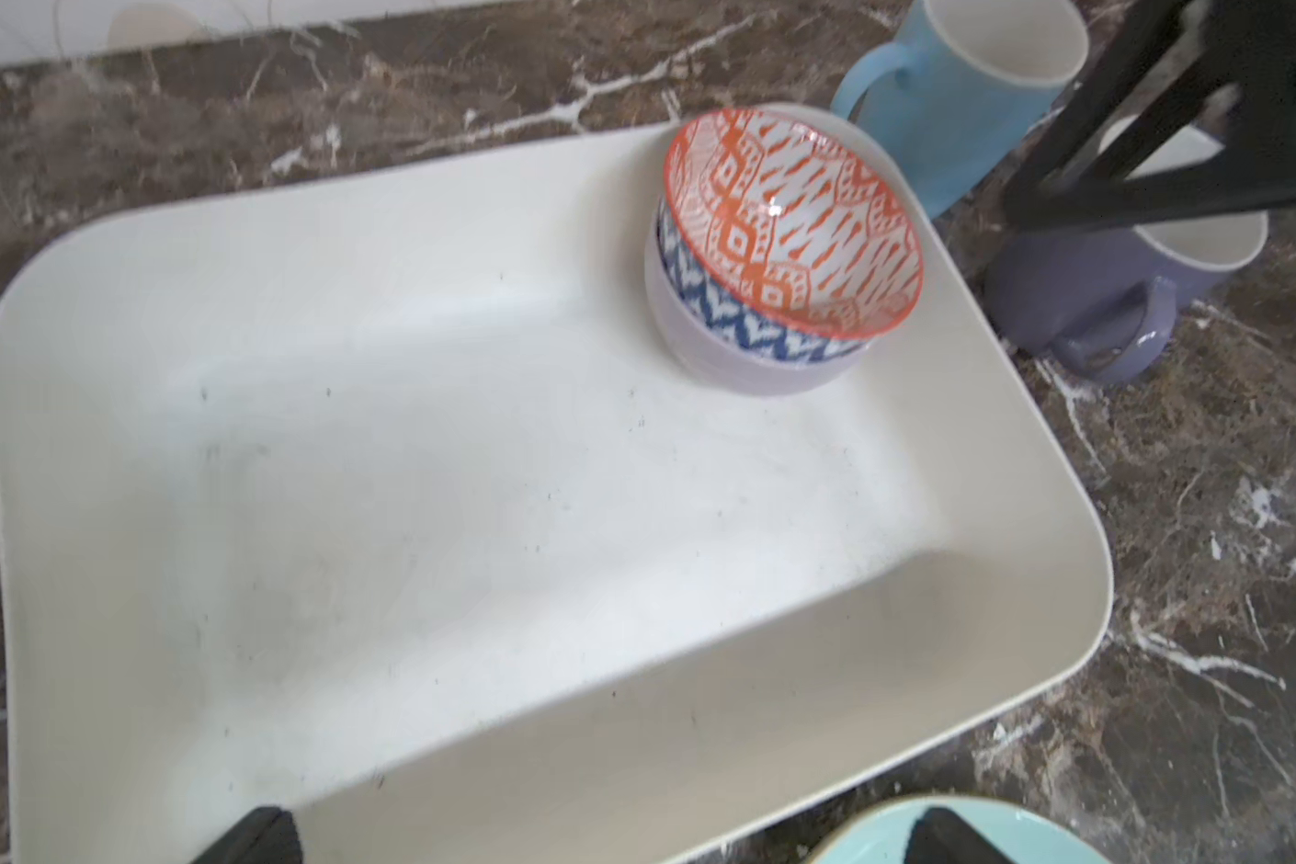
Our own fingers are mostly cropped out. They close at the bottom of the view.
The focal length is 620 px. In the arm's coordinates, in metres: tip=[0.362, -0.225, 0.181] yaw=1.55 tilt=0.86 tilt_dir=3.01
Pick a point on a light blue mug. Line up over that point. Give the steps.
Light blue mug: at (959, 77)
Where the gripper would land: (539, 799)
Error right in the image ~ 0.176 m
Error up in the image ~ 0.281 m
Image right, in the arm's axes = (cos(yaw), sin(yaw)) = (cos(1.55), sin(1.55)) = (0.021, 1.000)
Image up, in the arm's axes = (-sin(yaw), cos(yaw)) = (-1.000, 0.021)
Move = error right * image right + error up * image up = 0.176 * (0.021, 1.000) + 0.281 * (-1.000, 0.021) = (-0.277, 0.182) m
Target = tip + move = (0.362, -0.225) + (-0.277, 0.182) = (0.085, -0.043) m
Length of the move = sqrt((-0.277)**2 + 0.182**2) = 0.331 m
Lined up before moving (within 0.02 m)? 0.331 >= 0.02, so no
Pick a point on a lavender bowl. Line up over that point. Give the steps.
Lavender bowl: at (738, 364)
Where the gripper would land: (539, 799)
Error right in the image ~ 0.076 m
Error up in the image ~ 0.157 m
Image right, in the arm's axes = (cos(yaw), sin(yaw)) = (cos(1.55), sin(1.55)) = (0.021, 1.000)
Image up, in the arm's axes = (-sin(yaw), cos(yaw)) = (-1.000, 0.021)
Move = error right * image right + error up * image up = 0.076 * (0.021, 1.000) + 0.157 * (-1.000, 0.021) = (-0.155, 0.079) m
Target = tip + move = (0.362, -0.225) + (-0.155, 0.079) = (0.207, -0.146) m
Length of the move = sqrt((-0.155)**2 + 0.079**2) = 0.174 m
Lined up before moving (within 0.02 m)? 0.174 >= 0.02, so no
